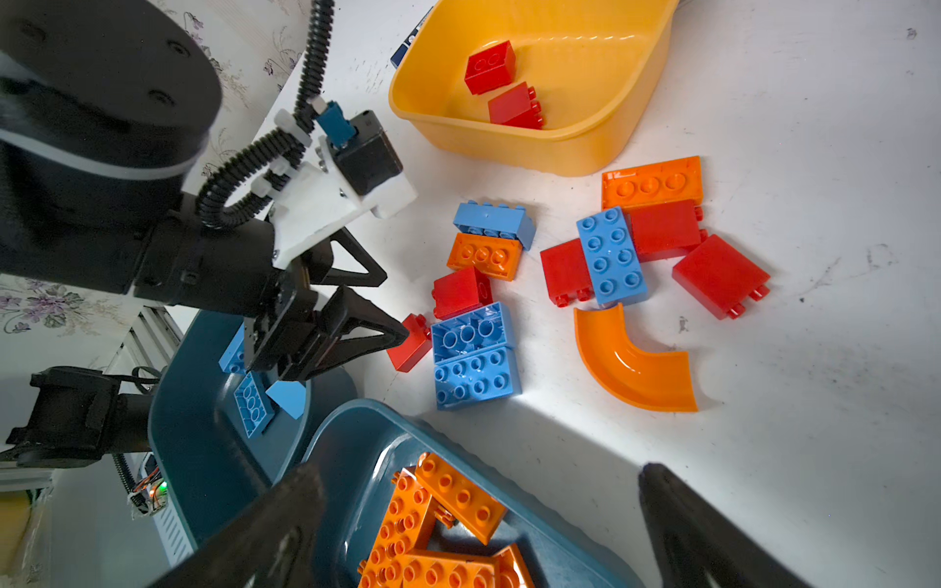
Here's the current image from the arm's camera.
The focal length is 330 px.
claw tip to the blue brick at (619, 282) distance: 7 inches
the orange brick at (642, 186) side relative to gripper (left/right): Right
jaw tips to the orange brick at (642, 186) forward along the tool axis: 7 inches
forward end effector travel left to the yellow tub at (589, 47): 12 inches
the yellow tub lateral offset from the gripper axis: Right by 4 inches
gripper-frame vertical shift to the yellow tub: Up by 6 inches
